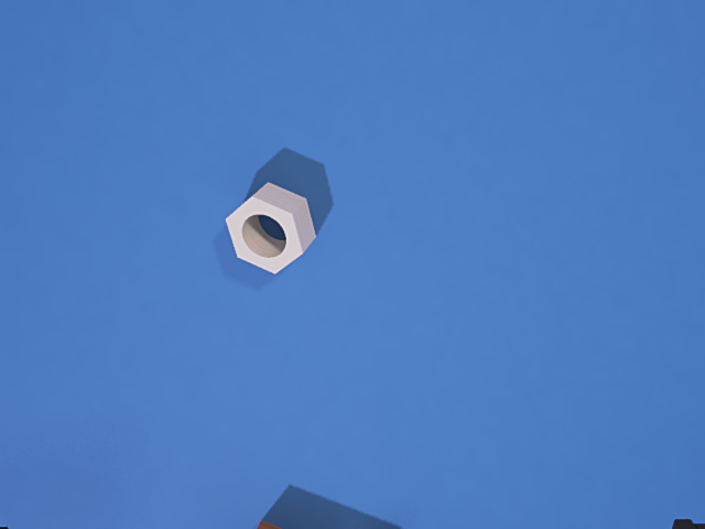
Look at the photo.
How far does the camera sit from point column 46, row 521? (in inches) The camera is 9.5 inches from point column 46, row 521.
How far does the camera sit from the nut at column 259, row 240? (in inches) The camera is 5.7 inches from the nut at column 259, row 240.
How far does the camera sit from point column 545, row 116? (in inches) The camera is 4.6 inches from point column 545, row 116.
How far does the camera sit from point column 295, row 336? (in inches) The camera is 6.4 inches from point column 295, row 336.
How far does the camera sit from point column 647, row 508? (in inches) The camera is 6.1 inches from point column 647, row 508.
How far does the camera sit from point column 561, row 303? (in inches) The camera is 5.3 inches from point column 561, row 303.
